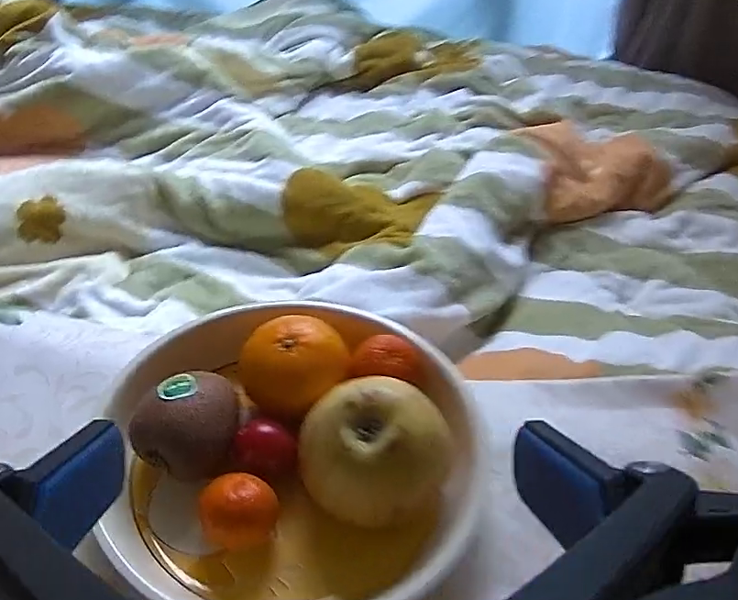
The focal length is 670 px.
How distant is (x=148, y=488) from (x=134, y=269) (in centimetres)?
45.6

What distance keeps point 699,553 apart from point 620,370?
0.536 m

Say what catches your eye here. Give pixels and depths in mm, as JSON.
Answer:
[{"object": "bowl", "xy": [466, 402], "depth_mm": 341}]

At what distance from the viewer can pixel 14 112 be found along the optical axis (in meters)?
0.839

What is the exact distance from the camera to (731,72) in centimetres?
121.7

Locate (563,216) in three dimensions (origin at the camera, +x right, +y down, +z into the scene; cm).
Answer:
(23.9, -10.0, 81.3)

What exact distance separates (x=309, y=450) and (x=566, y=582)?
0.243m

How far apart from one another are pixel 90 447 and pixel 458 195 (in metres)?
0.677

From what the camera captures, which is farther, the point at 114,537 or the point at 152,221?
the point at 152,221

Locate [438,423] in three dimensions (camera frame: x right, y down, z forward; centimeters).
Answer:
(3.2, 5.5, 30.4)

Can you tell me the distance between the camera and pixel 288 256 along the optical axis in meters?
0.755

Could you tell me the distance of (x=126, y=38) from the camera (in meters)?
0.989

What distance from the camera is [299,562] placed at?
303 mm

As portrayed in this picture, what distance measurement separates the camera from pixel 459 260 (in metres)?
0.664

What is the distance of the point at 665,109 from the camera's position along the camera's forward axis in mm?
1029

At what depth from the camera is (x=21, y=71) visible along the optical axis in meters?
0.881

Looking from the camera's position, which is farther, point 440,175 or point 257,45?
point 257,45

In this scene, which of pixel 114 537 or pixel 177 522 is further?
pixel 177 522
